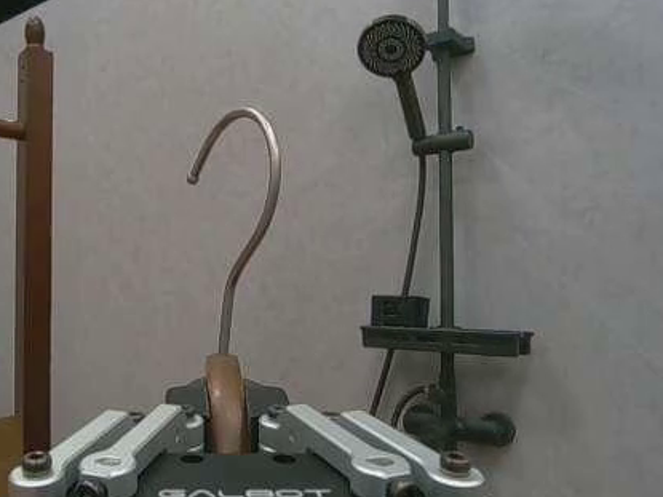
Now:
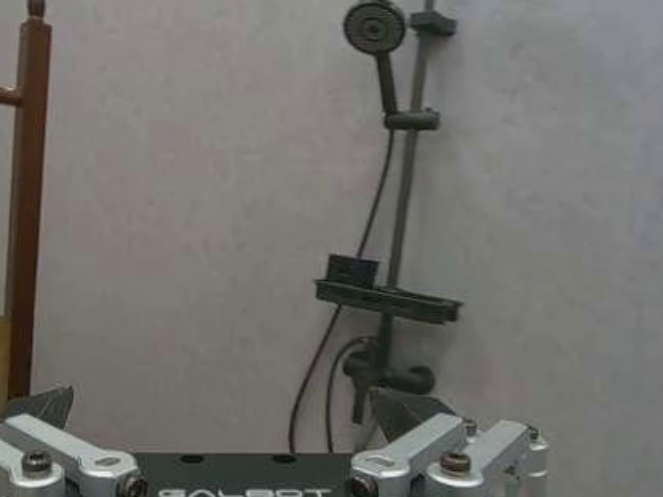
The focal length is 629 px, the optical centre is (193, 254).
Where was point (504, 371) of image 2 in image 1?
[595, 406]
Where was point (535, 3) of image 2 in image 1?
[557, 8]
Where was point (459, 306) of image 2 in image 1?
[529, 335]
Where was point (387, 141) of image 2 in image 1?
[419, 169]
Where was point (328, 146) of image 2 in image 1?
[353, 185]
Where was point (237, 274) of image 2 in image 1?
[270, 336]
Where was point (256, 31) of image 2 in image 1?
[262, 82]
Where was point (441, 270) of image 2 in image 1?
[501, 301]
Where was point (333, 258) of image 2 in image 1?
[376, 300]
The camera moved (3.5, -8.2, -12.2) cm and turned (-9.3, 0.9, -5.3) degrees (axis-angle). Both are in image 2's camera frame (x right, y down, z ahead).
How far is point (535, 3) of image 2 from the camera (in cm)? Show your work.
In image 1: (557, 8)
Lens distortion: small
Corrected for the turn = (557, 8) rotated by (9.3, -0.9, 5.3) degrees = (599, -77)
Parallax in y = -77 - 3 = -80 px
Pixels from centre = -77 - 254 = -331 px
Depth = (focal length * move down - pixels from centre * move ahead) / parallax = (629 * (-8.2) - (-331) * (-12.2)) / (-80) = (-5157.8 - 4038.2) / (-80) = -9196 / (-80) = 115.0 cm
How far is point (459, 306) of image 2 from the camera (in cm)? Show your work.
In image 1: (529, 335)
Lens distortion: small
Corrected for the turn = (529, 335) rotated by (9.3, -0.9, 5.3) degrees = (509, 262)
Parallax in x = 509 - 459 = 50 px
Pixels from centre = 509 - 193 = 316 px
Depth = (focal length * move right - pixels from centre * move ahead) / parallax = (629 * 3.5 - 316 * (-12.2)) / 50 = (2201.5 - (-3855.2)) / 50 = 6056.7 / 50 = 121.1 cm
